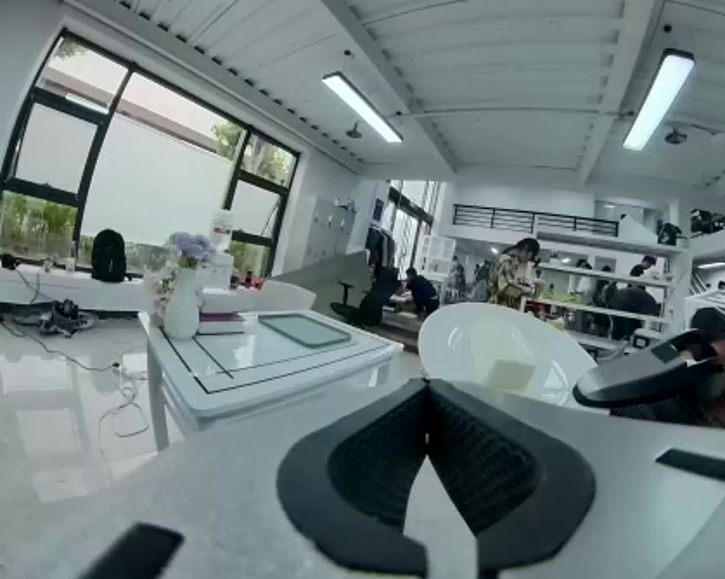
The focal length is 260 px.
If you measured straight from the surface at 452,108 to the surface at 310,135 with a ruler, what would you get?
roughly 2.28 m
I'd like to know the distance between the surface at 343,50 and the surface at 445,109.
~1.25 m
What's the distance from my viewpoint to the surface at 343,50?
It's 1.84 m away.
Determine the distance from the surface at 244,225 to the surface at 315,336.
Around 3.35 m.
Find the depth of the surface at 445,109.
Roughly 2.35 m from the viewpoint.
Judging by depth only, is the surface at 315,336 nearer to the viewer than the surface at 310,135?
Yes
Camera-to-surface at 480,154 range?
Estimated at 3.14 m.
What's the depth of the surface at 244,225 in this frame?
The depth is 3.77 m.
